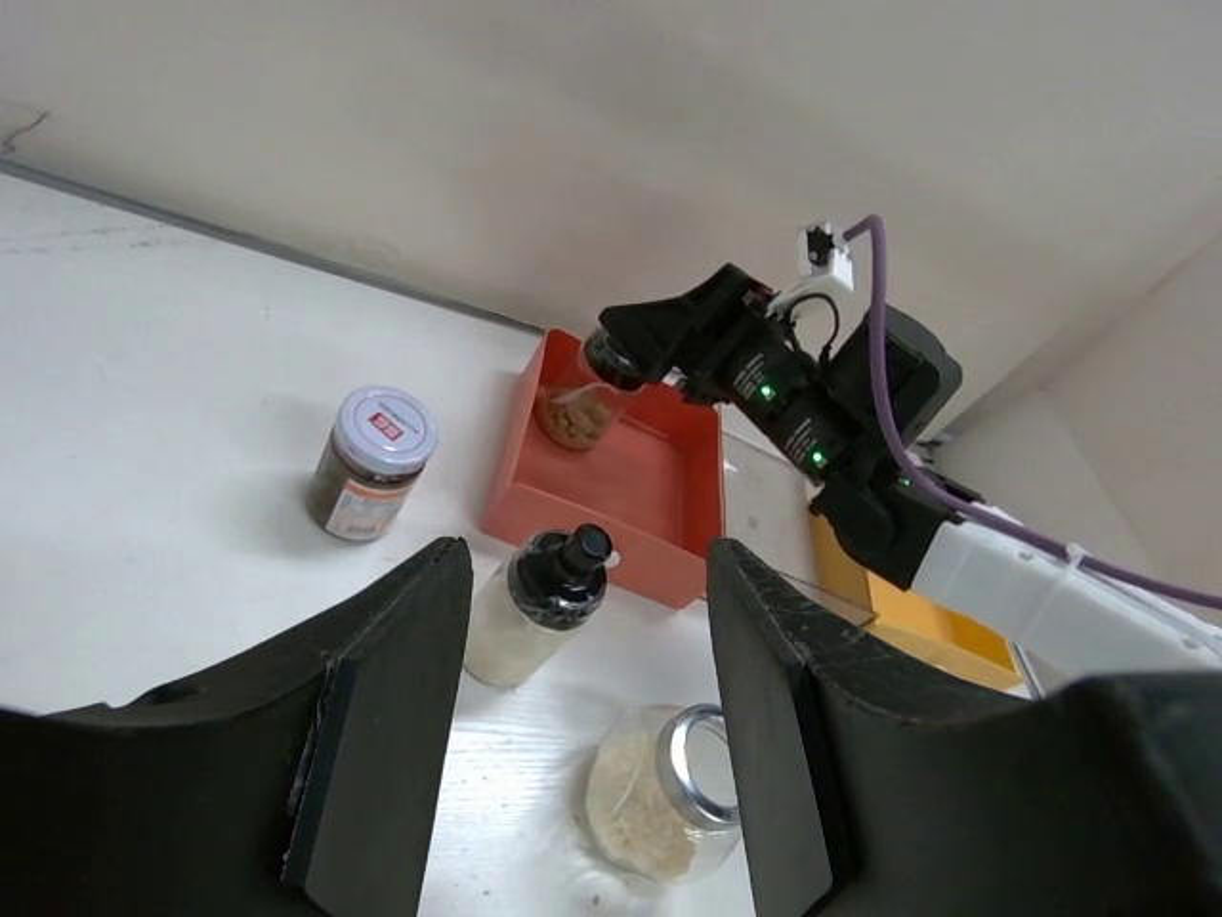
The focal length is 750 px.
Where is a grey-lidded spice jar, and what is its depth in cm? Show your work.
Pixel: (384, 434)
Opposite edges: (335, 533), (405, 394)
Apparent size = √((405 - 335)² + (533 - 394)²) = 156 px
True size ≈ 10.2 cm
Distance = focal length × true size / apparent size = 750 × 10.2 / 156 = 49.0 cm
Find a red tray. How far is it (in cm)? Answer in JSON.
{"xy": [646, 486], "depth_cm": 68.5}
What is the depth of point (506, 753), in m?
0.473
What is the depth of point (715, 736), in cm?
43.7
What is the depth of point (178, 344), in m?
0.521
